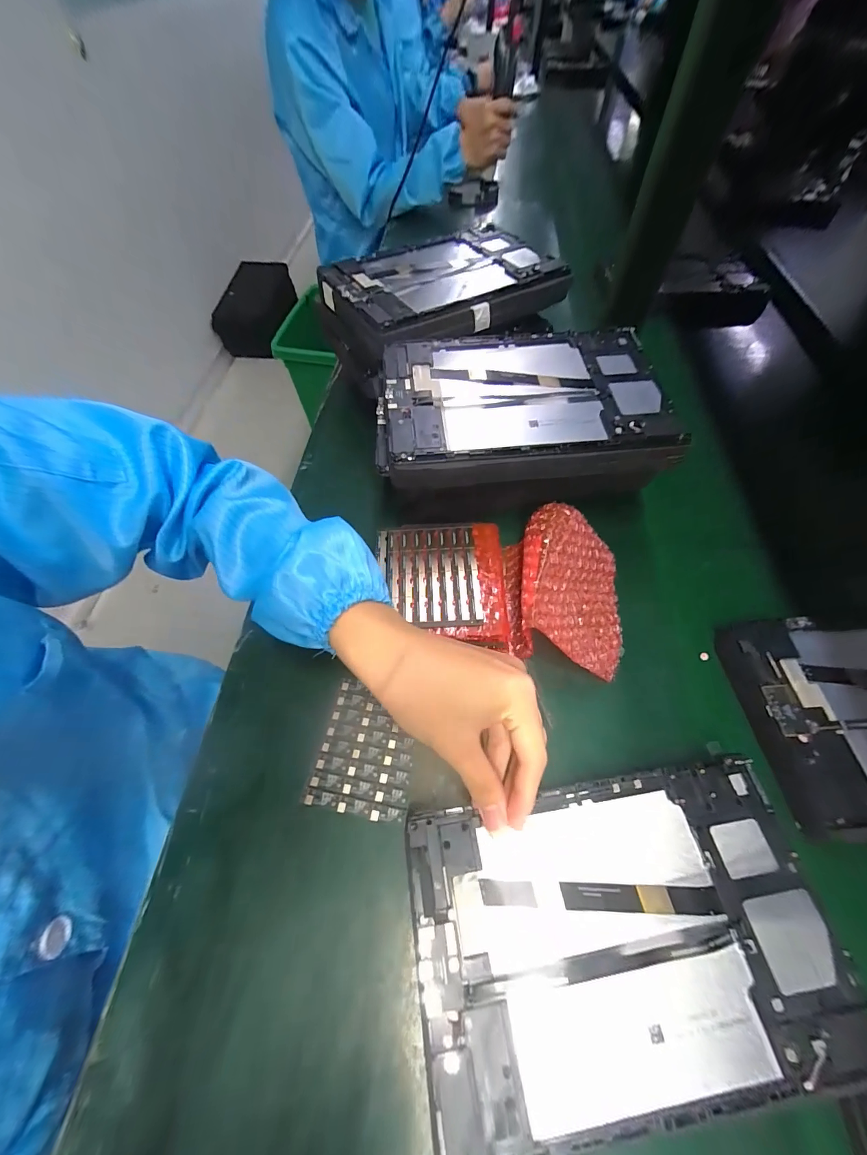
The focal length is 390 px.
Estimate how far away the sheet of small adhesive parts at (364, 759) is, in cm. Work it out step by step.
Edge pixels: (352, 677), (310, 806)
Physical span ~ 10.7 cm
Apparent span = sqrt((352 - 310)**2 + (806 - 677)**2) = 136 px
Distance from the camera = focal length * physical span / apparent span = 390 * 10.7 / 136 = 30.7 cm
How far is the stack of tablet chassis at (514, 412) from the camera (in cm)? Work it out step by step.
Edge pixels: (376, 452), (688, 436)
Physical span ~ 28.4 cm
Apparent span = sqrt((688 - 376)**2 + (452 - 436)**2) = 312 px
Distance from the camera = focal length * physical span / apparent span = 390 * 28.4 / 312 = 35.5 cm
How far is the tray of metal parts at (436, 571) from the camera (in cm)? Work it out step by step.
Edge pixels: (378, 562), (477, 562)
Physical span ~ 9.2 cm
Apparent span = 477 - 378 = 99 px
Distance from the camera = focal length * physical span / apparent span = 390 * 9.2 / 99 = 36.2 cm
